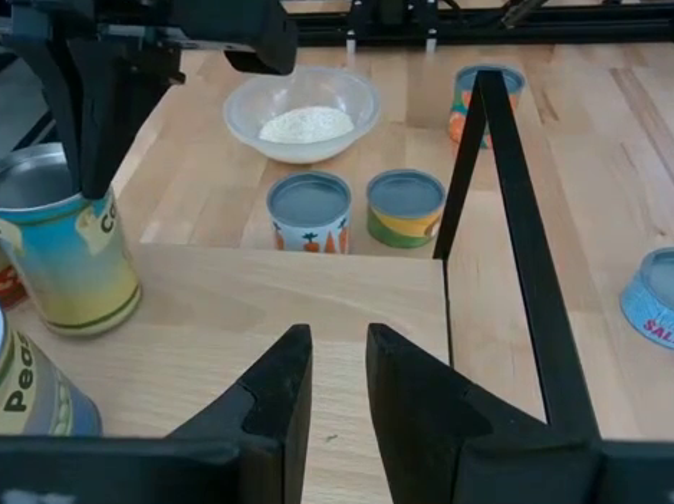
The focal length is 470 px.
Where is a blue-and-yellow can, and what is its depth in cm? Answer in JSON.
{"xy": [56, 229], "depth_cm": 24.0}
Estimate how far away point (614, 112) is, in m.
0.489
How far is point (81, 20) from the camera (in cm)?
21.3
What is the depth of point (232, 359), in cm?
28.0
